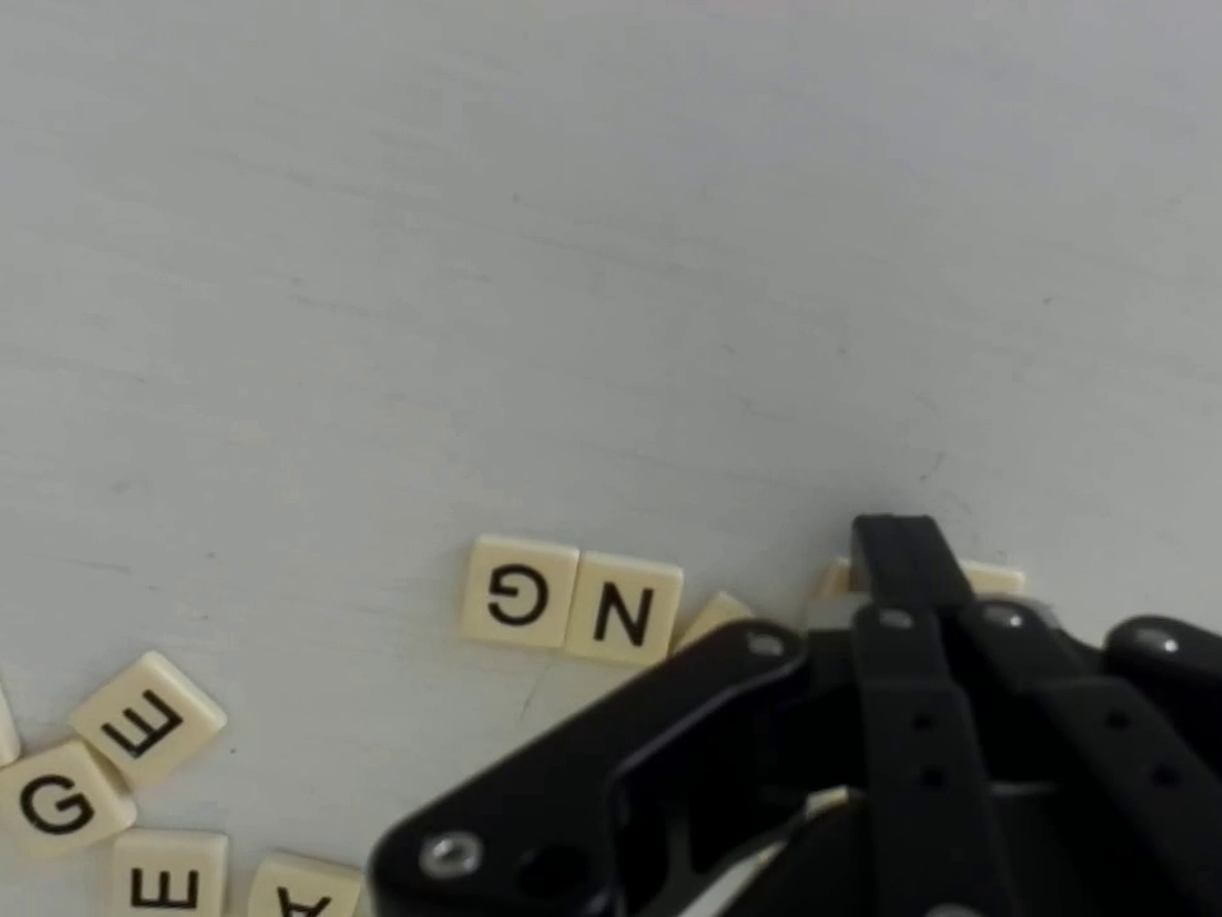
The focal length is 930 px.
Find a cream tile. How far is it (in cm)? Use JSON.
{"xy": [147, 721], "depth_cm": 16.3}
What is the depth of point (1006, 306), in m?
0.17
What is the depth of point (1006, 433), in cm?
17.4
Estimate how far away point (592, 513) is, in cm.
16.8
